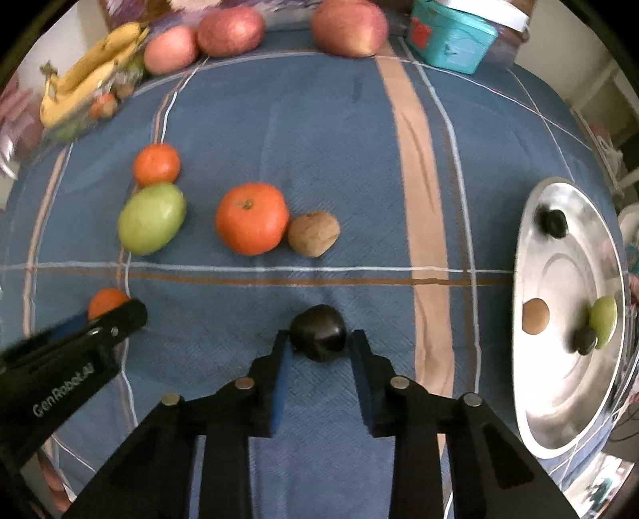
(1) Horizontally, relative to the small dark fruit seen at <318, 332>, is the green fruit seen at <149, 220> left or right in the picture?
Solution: left
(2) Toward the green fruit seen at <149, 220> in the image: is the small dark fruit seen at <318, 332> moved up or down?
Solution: up
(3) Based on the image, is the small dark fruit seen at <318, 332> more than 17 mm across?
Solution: yes
